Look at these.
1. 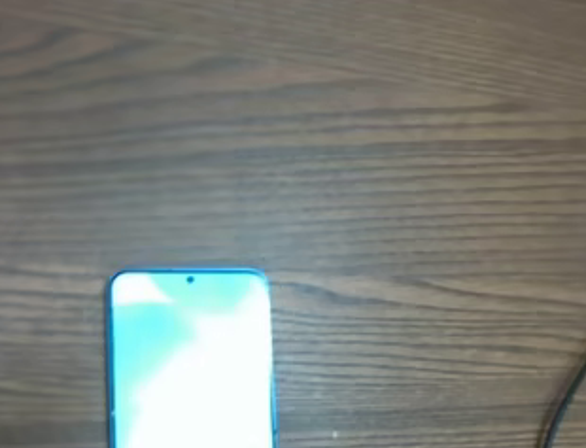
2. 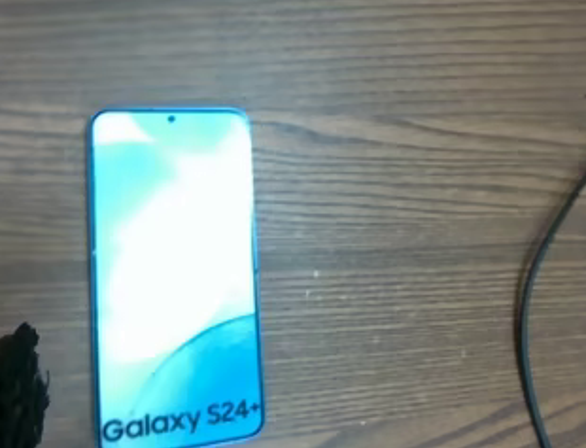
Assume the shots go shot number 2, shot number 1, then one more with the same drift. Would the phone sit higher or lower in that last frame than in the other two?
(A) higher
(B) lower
B

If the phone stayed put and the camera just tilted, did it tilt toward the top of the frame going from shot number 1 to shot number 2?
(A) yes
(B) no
B

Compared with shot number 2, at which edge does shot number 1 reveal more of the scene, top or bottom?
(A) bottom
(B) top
B

